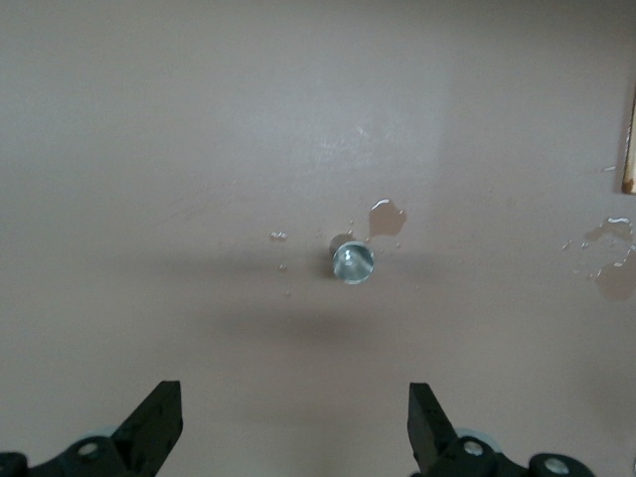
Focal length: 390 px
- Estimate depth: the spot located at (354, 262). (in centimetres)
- approx. 44.5cm
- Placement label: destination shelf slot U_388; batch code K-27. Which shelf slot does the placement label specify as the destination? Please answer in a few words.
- Shelf slot U_388
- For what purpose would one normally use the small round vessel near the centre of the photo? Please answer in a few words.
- Holding a small amount of liquid
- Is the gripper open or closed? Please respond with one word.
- Open
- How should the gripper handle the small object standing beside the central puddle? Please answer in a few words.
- Grasp its sides gently, keeping it upright
